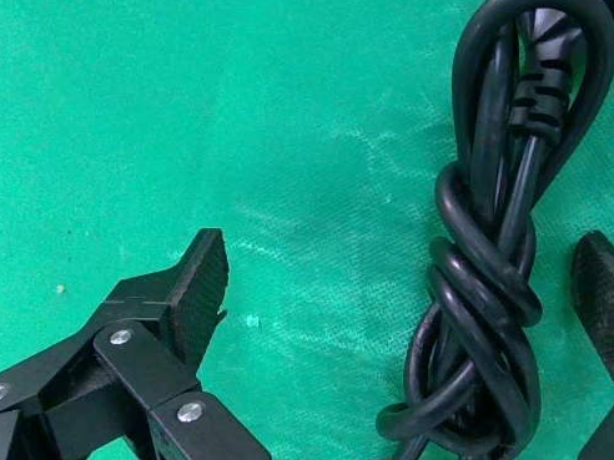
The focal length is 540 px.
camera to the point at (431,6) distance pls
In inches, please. ~5.5 inches
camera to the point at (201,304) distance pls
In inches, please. ~5.5 inches
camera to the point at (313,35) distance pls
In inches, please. ~6.1 inches
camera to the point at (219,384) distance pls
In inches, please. ~6.9 inches
